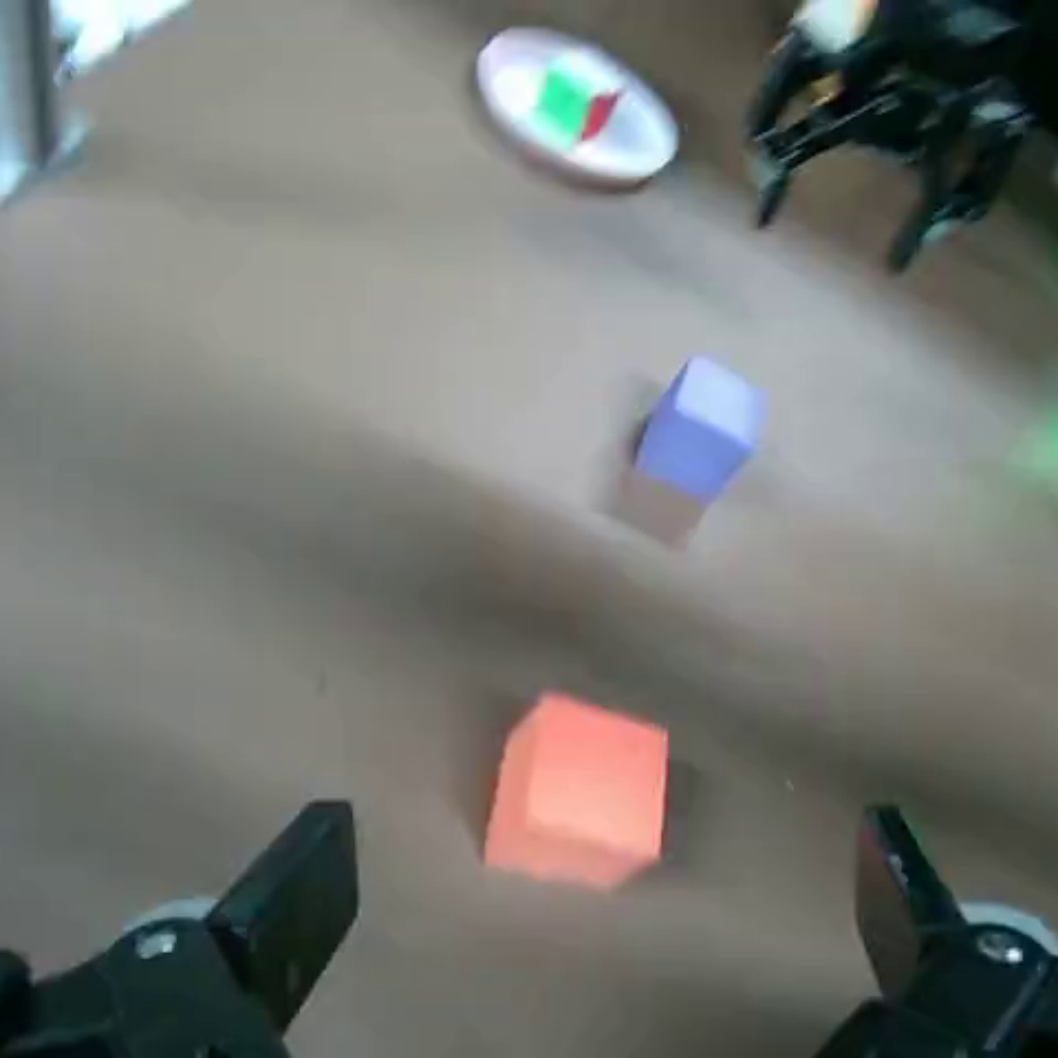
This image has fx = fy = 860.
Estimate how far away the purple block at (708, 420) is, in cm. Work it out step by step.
Physical span ≈ 8.3 cm
Edges: (677, 485), (733, 372)
Span in the image = √((733 - 677)² + (485 - 372)²) = 126 px
Depth = focal length · physical span / span in the image = 860 · 8.3 / 126 = 56.7 cm
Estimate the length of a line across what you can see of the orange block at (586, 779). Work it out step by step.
Physical span ≈ 8.4 cm
Edges: (565, 880), (601, 710)
Span in the image = √((601 - 565)² + (880 - 710)²) = 174 px
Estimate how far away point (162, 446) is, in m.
0.429
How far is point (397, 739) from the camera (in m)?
0.406
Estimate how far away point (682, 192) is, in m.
0.797
